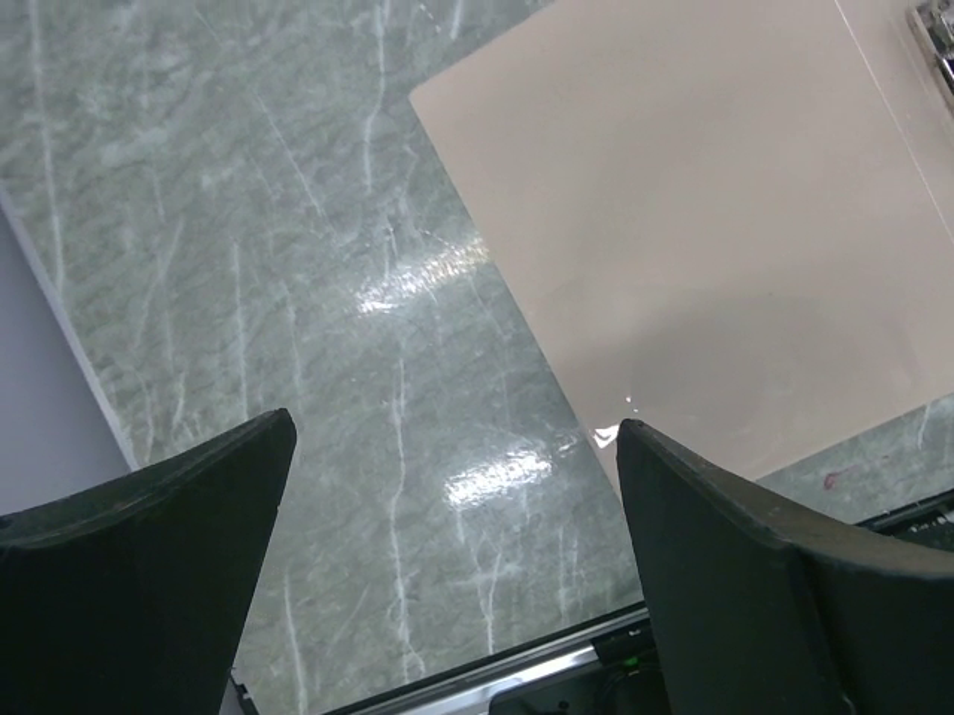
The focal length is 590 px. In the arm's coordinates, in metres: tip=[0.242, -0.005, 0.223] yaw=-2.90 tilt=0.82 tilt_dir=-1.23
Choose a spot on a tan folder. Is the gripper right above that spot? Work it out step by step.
Tan folder: pixel (707, 189)
Going straight down, the gripper lands at: (505, 368)
Offset right in the picture ≈ 0.117 m
Offset up in the picture ≈ 0.107 m
Picture right, in the arm's axes = (cos(yaw), sin(yaw)) = (cos(-2.90), sin(-2.90)) = (-0.971, -0.239)
Picture up, in the arm's axes = (-sin(yaw), cos(yaw)) = (0.239, -0.971)
Move = offset right × picture right + offset up × picture up = 0.117 × (-0.971, -0.239) + 0.107 × (0.239, -0.971) = (-0.088, -0.132) m
Goal = tip + move = (0.242, -0.005) + (-0.088, -0.132) = (0.154, -0.137) m
Distance to move = √((-0.088)² + (-0.132)²) = 0.159 m
Lined up (within 0.02 m)? 0.159 ≥ 0.02, so no
